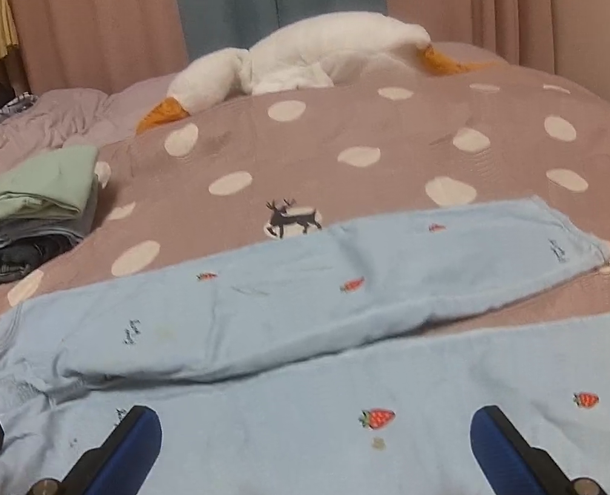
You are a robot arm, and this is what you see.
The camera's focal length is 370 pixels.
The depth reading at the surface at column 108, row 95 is 51.9 in.
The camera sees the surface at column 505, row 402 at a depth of 7.6 in.
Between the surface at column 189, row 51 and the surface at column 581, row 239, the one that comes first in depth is the surface at column 581, row 239.
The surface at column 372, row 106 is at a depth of 24.6 in.
